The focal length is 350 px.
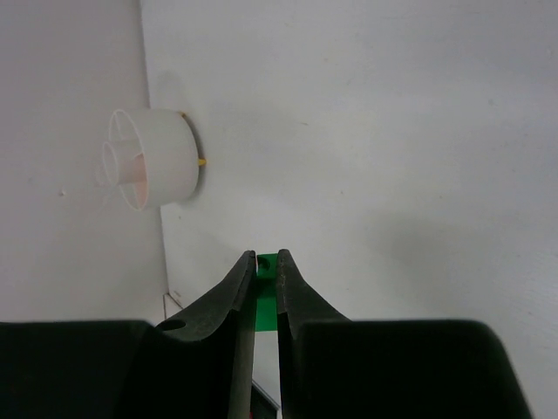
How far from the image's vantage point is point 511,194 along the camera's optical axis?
8.91 inches

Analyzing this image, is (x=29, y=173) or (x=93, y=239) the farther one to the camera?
(x=93, y=239)

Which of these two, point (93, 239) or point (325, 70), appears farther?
point (93, 239)

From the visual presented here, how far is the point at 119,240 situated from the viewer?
68.0 cm

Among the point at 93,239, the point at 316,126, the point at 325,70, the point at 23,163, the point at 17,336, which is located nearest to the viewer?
the point at 17,336

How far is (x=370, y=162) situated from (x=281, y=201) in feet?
0.440

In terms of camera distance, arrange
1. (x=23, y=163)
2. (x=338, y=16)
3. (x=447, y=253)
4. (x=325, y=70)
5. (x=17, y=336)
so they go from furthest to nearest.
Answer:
1. (x=23, y=163)
2. (x=325, y=70)
3. (x=338, y=16)
4. (x=447, y=253)
5. (x=17, y=336)

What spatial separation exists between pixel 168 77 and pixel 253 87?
22.1cm

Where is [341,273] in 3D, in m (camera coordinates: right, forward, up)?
(0.063, 0.360, -0.064)

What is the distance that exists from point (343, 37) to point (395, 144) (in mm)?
104

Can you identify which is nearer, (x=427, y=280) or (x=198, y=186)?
(x=427, y=280)

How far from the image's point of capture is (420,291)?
0.965 ft

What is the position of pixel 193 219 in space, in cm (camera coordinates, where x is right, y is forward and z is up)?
(-14.9, 59.2, -1.3)

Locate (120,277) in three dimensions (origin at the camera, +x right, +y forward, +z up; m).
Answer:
(-0.330, 0.708, -0.134)

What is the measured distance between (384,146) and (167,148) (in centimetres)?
30.3

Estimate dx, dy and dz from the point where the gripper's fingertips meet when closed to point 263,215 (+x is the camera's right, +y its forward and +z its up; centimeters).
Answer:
(-1.6, 28.9, 1.5)

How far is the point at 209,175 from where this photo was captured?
51.9cm

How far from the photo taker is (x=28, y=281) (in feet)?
1.944

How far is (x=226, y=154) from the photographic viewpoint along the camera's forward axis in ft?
1.546

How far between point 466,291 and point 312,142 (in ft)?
0.628

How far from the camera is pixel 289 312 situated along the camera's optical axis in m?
0.081

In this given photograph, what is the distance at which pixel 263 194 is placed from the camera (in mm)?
428

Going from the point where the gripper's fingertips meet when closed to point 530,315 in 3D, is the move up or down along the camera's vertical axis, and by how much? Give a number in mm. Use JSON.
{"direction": "down", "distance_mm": 52}

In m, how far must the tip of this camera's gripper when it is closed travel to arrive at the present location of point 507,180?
0.178

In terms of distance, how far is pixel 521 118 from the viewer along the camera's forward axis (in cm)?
21.3

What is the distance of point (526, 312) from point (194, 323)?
0.252 metres

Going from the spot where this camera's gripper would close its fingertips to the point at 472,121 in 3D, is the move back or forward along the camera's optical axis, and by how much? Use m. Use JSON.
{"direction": "forward", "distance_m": 0.085}
